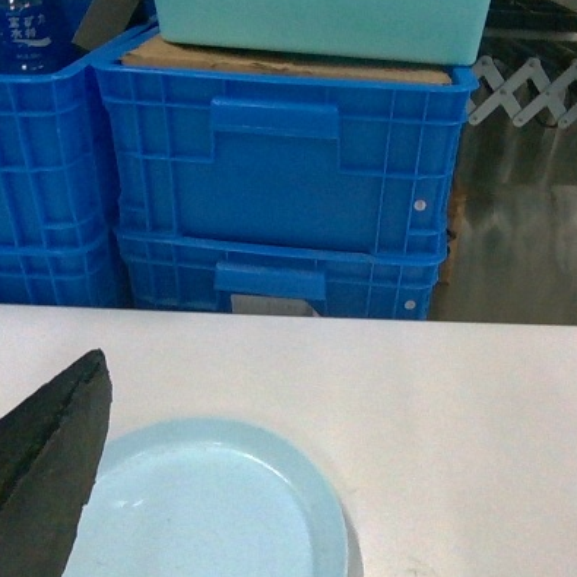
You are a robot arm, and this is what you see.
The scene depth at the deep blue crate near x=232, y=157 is 50.3cm.
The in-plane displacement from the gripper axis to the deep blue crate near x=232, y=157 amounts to 7.1cm to the left and 11.9cm down.
